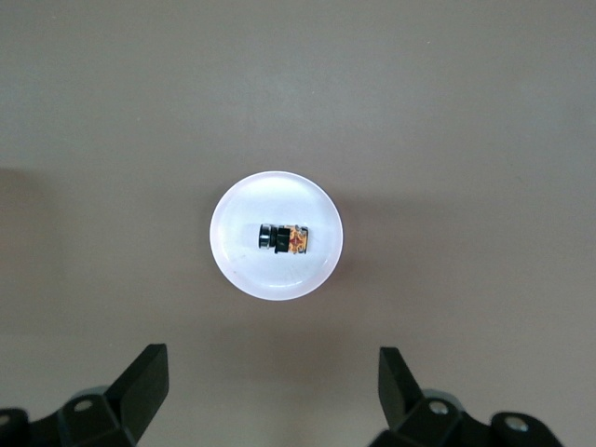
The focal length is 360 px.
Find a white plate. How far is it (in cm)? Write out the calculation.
Position in the image: (274, 197)
Edges: (209, 236), (342, 236)
Size in pixels = 342 − 209 = 133 px
Real size ≈ 18.4 cm
Distance = focal length × real size / size in pixels = 360 × 18.4 / 133 = 49.8 cm
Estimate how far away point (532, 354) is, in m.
0.545
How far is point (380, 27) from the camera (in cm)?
45.7
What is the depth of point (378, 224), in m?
0.511
